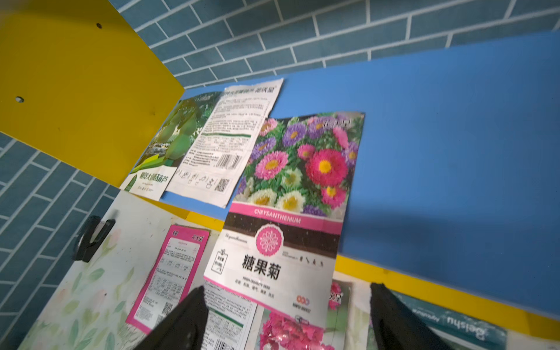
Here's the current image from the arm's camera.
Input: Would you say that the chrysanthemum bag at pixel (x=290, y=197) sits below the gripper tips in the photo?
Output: no
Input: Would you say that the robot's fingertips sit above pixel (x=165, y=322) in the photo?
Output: yes
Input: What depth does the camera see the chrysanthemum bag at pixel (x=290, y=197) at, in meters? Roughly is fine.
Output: roughly 0.18 meters
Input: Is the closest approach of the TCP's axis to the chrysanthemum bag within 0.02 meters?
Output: yes
